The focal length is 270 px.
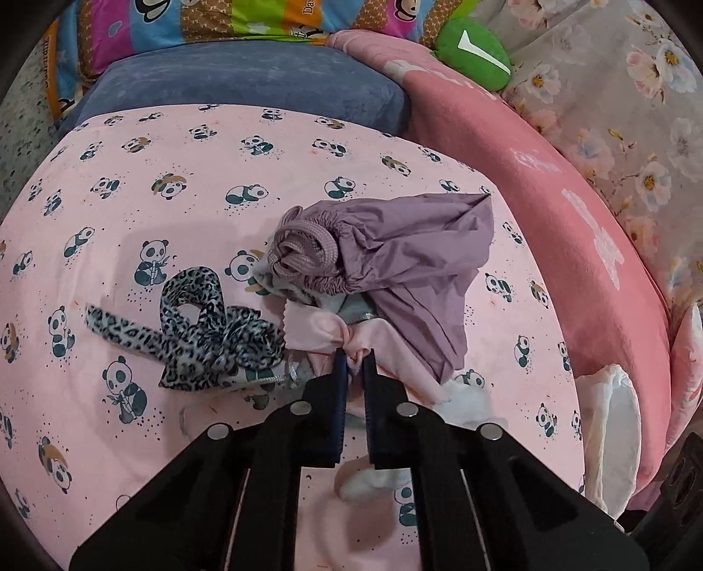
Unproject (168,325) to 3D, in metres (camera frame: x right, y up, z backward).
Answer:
(-0.094, -0.019, -0.110)

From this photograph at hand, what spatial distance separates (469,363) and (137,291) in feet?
0.74

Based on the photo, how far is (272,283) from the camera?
152 mm

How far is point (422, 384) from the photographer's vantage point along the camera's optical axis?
0.392ft

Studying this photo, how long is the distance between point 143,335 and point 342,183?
190mm

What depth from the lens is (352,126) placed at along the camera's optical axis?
0.29m

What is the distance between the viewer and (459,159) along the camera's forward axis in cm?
46.0

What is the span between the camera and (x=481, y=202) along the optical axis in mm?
137

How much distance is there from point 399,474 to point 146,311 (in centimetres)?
16.9

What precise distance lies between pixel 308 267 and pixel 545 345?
0.24m

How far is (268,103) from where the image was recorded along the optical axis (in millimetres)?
358

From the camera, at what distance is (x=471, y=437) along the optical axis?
67 mm

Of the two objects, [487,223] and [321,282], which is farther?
[487,223]

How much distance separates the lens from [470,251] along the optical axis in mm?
127

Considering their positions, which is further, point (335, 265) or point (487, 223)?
point (487, 223)

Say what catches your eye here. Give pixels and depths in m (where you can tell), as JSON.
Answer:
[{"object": "purple drawstring bag", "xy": [409, 264], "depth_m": 0.120}, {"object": "white plastic bag", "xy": [615, 422]}, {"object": "leopard-print strip", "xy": [207, 330], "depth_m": 0.116}, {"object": "green toy", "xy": [475, 48]}, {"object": "pale pink cloth", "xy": [321, 330], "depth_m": 0.121}, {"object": "pink panda sheet", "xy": [176, 145], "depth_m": 0.190}]

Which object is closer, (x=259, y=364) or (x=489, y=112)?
(x=259, y=364)

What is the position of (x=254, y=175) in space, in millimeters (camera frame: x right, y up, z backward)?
(-85, 92, -197)
